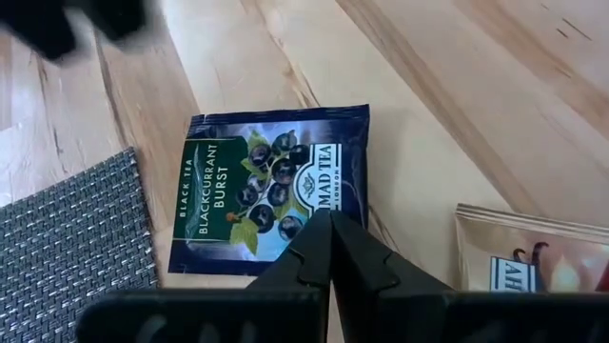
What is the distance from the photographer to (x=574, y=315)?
1.37 inches

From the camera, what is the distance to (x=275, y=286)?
5.8cm

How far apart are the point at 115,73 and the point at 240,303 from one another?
21.4 cm

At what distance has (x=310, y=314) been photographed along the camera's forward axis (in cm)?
3.3

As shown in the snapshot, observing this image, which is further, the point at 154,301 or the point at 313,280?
the point at 313,280

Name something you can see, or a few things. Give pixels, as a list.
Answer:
- dark blue blackcurrant tea sachet (258,181)
- grey mat (67,249)

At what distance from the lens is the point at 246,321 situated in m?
0.033

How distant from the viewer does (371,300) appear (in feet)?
0.199

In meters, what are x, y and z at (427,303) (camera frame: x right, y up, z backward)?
(0.016, -0.017, -0.041)

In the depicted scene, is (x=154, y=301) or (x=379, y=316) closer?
(x=154, y=301)

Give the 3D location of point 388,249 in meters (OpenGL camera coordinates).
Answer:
(0.019, -0.018, -0.073)

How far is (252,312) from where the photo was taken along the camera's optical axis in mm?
33

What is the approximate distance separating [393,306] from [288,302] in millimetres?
26

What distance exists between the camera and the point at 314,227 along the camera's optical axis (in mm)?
88

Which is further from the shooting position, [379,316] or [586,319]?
[379,316]

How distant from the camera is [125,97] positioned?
18.8cm
